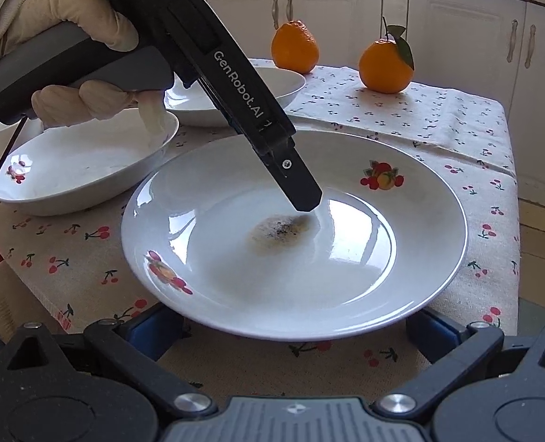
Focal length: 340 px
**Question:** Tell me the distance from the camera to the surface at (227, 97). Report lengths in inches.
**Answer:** 5.7 inches

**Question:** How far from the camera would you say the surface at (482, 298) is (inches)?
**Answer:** 6.2 inches

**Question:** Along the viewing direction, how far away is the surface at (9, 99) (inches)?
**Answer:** 5.8 inches

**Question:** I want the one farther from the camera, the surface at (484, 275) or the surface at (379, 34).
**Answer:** The surface at (379, 34)

